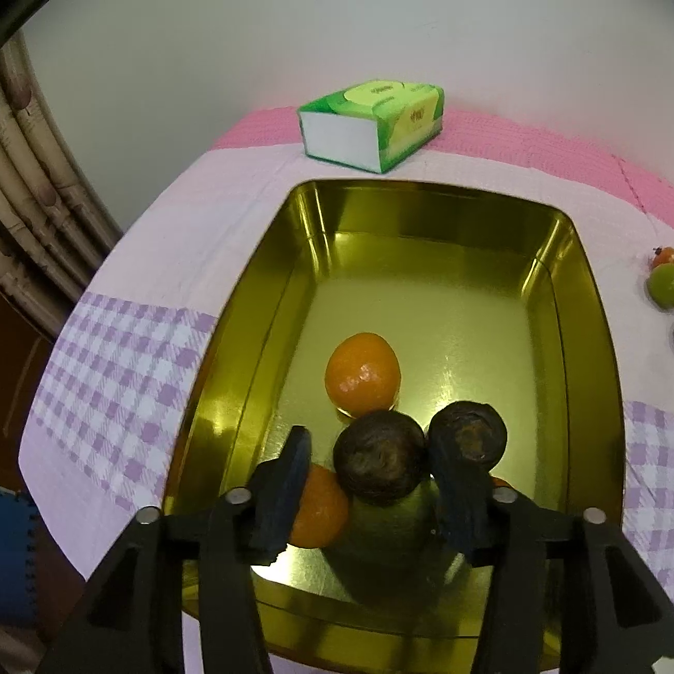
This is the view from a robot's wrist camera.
If you had to point to where the gold tin tray @ <480, 291> isn't, would you point right or left of centre?
(A) left
(B) right
A
Assuming x increases rightward, does the gold tin tray @ <480, 291> have a smaller x-coordinate than the image's centre pixel?
(A) yes
(B) no
B
